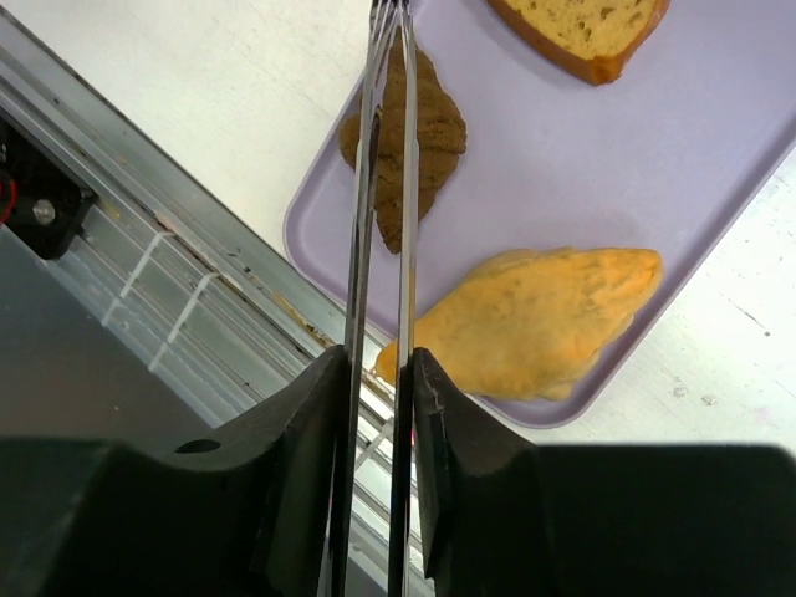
To move the toast slice @ (x=577, y=32) farther from the middle of the picture, which way would it have to go, right or left?
A) right B) left
A
For a person standing where the camera is and facing the same way, which hand, left or right, is farther from the toast slice @ (x=577, y=32)?
A) left B) right
A
